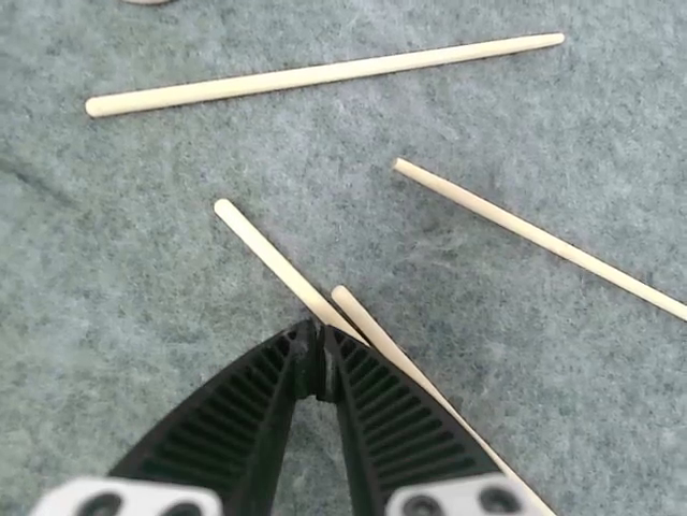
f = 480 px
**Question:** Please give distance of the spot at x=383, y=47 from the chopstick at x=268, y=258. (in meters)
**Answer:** roughly 0.097 meters

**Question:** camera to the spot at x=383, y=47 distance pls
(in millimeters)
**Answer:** The depth is 189 millimeters.

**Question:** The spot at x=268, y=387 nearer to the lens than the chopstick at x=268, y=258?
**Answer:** yes

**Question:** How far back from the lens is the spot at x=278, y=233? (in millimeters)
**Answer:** Close to 160 millimeters.

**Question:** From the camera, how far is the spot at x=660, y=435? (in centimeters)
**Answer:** Somewhere near 19.8 centimeters.

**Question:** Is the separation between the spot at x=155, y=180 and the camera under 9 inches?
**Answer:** yes

